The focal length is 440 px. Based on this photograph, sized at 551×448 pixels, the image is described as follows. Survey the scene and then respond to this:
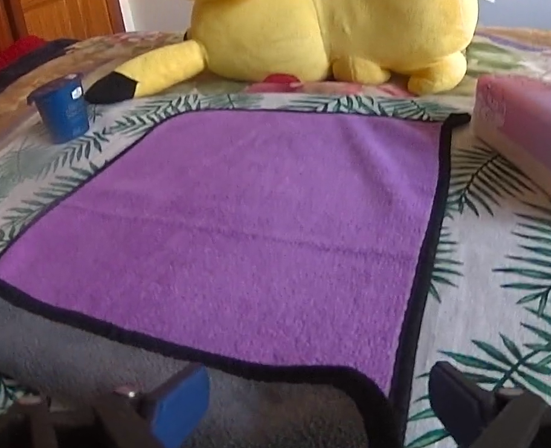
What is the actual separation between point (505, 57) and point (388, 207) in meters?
0.463

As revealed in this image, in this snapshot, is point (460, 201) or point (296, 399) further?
point (460, 201)

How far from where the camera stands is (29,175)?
40.9 centimetres

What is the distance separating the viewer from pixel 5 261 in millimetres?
275

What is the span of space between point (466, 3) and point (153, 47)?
0.586m

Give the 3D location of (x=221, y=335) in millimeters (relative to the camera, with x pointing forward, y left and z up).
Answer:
(205, 26, -52)

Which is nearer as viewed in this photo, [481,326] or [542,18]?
[481,326]

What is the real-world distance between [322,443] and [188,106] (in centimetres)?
41.7

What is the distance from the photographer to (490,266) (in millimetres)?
222

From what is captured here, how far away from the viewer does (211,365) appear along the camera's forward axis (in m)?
0.185

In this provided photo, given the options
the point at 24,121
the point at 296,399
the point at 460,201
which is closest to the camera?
the point at 296,399

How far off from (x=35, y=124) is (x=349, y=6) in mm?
415

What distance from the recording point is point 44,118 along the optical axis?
444mm

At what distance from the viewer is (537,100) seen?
26.4 centimetres

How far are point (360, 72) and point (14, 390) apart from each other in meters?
0.479

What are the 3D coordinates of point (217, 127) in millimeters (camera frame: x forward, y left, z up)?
(406, 54, 89)

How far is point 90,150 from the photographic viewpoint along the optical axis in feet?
1.400

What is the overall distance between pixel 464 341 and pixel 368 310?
0.048 meters

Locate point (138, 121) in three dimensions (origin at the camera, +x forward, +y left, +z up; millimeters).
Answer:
(460, 148, 111)

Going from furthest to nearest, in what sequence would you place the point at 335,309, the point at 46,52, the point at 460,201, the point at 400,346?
1. the point at 46,52
2. the point at 460,201
3. the point at 335,309
4. the point at 400,346

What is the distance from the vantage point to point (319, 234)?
0.256 metres

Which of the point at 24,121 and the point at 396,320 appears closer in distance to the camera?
the point at 396,320

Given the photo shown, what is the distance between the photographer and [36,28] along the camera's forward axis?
4.326 feet
